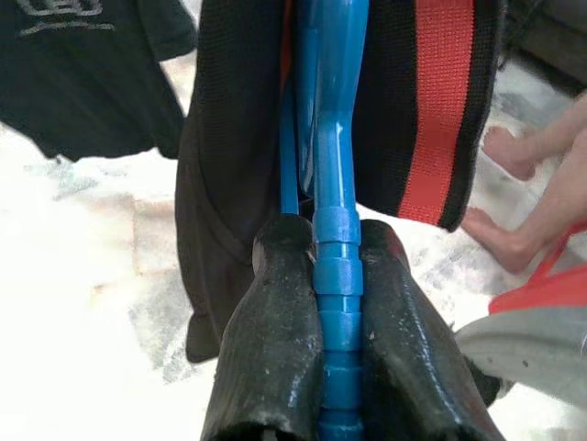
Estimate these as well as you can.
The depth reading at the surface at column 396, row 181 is 0.115 meters.
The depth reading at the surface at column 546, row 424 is 0.791 meters.
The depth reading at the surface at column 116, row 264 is 0.835 meters.
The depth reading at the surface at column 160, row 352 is 0.763 meters.
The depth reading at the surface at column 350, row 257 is 0.068 meters.
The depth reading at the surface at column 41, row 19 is 0.489 meters.
